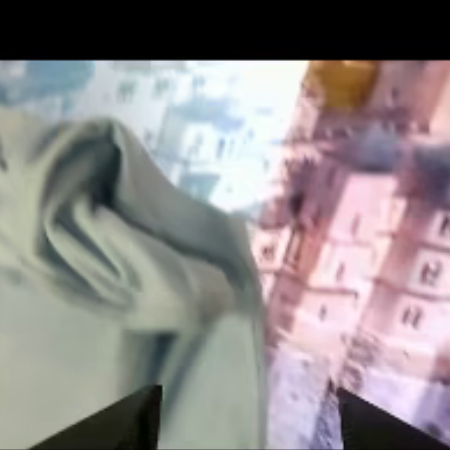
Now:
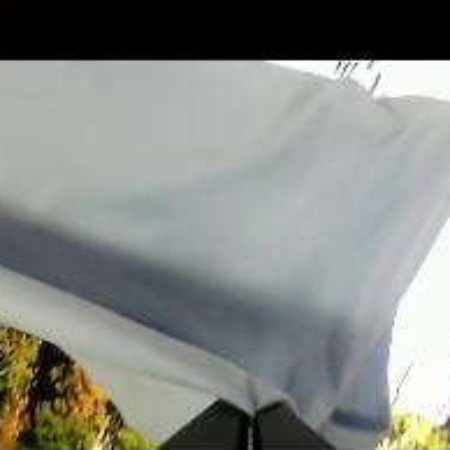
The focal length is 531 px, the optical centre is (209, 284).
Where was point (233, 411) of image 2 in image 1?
on the gripper
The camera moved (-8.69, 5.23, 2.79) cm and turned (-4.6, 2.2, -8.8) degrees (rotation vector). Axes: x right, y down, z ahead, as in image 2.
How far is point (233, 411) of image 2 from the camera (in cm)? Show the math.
Match in image 1: it moves with the camera, so can't triangulate
Estimated depth ≈ 13.8 cm
